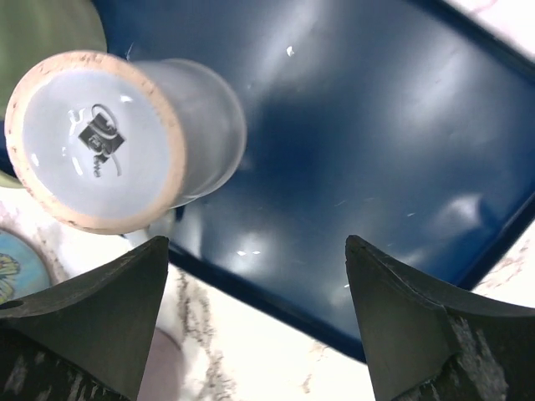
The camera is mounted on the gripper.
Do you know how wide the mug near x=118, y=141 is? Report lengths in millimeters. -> 64 mm
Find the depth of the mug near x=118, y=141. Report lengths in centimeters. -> 11.8 cm
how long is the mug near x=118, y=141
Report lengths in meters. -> 0.120 m
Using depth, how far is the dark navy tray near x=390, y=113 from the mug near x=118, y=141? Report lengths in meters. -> 0.155 m
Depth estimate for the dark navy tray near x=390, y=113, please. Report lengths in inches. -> 7.8 in
